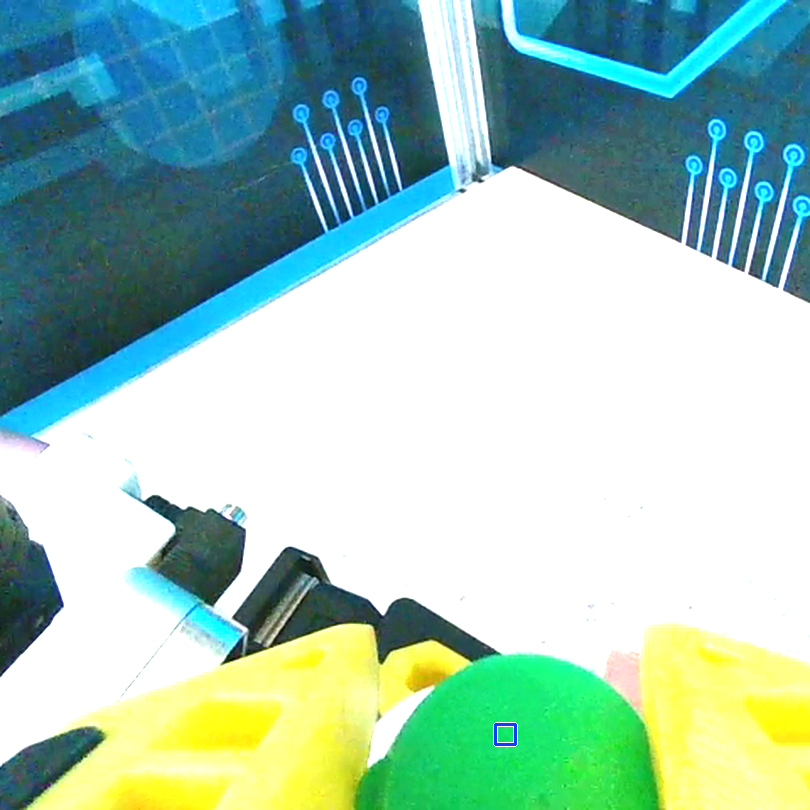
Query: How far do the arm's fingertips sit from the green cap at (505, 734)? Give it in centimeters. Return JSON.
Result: {"result_cm": 1.5}
